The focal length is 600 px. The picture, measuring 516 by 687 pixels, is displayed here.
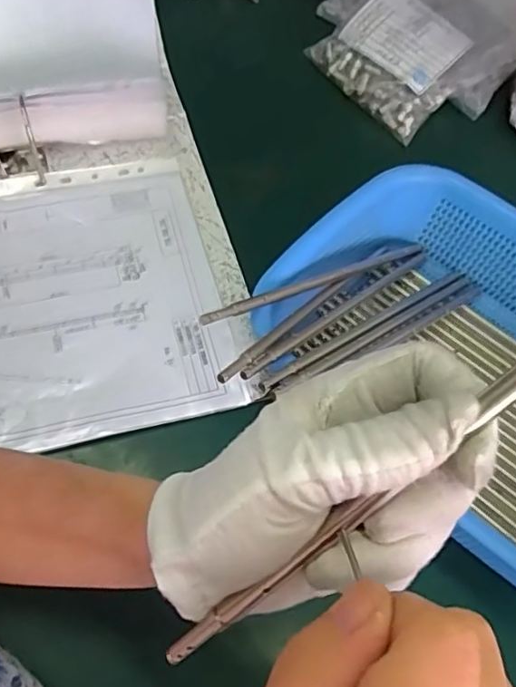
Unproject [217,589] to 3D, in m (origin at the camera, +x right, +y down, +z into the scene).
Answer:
(-0.015, 0.081, 0.192)

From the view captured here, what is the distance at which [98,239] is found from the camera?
18.24 inches

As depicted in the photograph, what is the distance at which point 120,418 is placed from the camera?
0.397 m

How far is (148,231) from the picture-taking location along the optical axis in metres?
0.473

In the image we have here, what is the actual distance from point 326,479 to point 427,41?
0.507 metres

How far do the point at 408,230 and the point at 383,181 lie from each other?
5.2 cm

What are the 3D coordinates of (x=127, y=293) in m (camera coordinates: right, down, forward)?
(-0.102, -0.036, 0.448)

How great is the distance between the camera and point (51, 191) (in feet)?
1.568

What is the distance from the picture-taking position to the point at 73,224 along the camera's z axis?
18.48 inches

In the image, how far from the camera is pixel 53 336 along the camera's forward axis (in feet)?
1.379

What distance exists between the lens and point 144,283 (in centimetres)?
45.6

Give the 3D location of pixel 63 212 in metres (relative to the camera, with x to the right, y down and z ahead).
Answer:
(-0.158, -0.102, 0.474)

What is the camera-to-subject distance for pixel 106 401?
40.2 centimetres

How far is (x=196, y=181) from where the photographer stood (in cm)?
51.4
